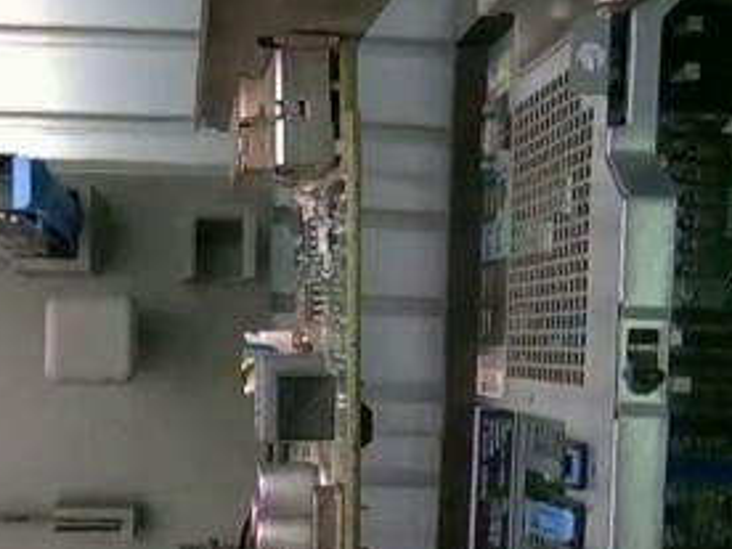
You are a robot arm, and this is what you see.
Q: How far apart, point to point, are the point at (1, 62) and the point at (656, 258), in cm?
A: 30.1
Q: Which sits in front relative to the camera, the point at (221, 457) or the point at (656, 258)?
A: point at (656, 258)
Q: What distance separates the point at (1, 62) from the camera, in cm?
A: 46.8
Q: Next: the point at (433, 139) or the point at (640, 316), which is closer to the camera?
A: point at (640, 316)
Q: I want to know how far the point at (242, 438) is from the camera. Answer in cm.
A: 47.2
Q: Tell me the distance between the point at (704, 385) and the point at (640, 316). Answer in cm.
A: 17.5
